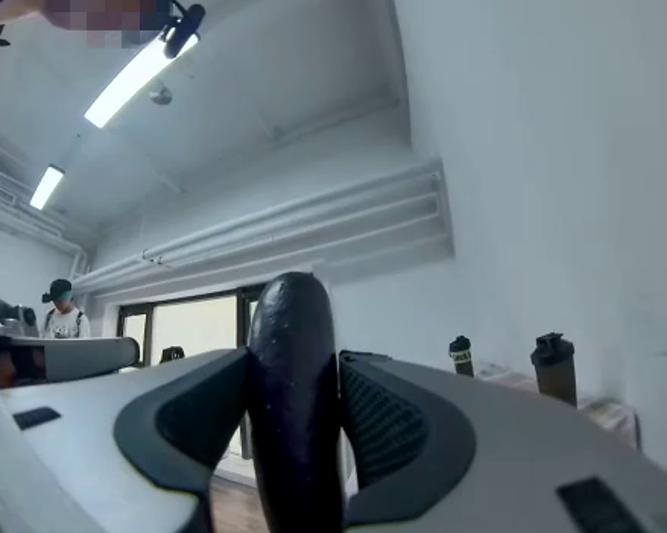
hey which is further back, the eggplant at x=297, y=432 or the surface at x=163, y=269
surface at x=163, y=269
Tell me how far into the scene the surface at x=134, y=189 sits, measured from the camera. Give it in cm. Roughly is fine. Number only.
229
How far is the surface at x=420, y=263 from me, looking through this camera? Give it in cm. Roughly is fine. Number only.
168
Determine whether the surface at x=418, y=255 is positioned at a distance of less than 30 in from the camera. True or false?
False.
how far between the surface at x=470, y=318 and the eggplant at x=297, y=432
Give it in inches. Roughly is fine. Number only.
69
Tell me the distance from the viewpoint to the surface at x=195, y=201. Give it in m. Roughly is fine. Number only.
2.30
